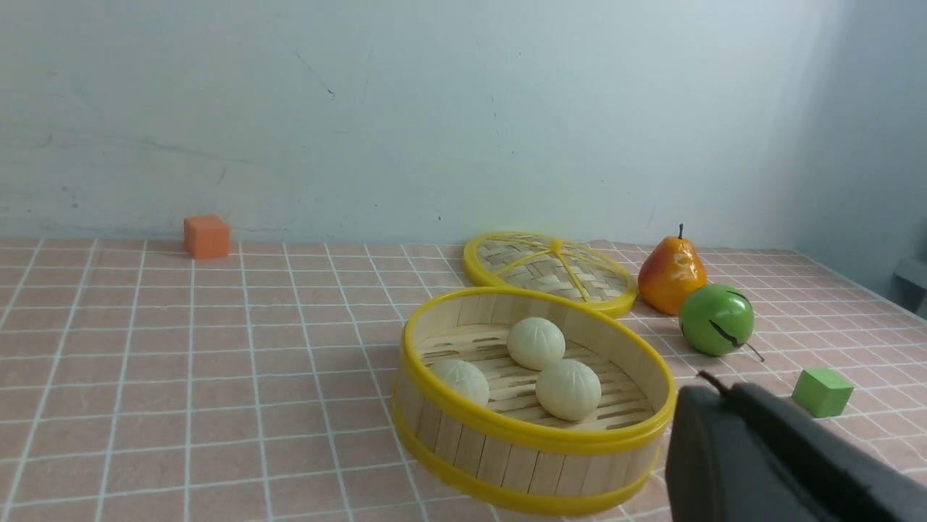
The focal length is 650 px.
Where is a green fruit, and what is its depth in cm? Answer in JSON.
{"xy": [715, 314], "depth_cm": 68.8}
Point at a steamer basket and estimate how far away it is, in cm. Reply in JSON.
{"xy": [542, 465], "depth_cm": 44.7}
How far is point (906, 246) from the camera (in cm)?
129.7
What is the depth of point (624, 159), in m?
0.97
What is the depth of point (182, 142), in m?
0.72
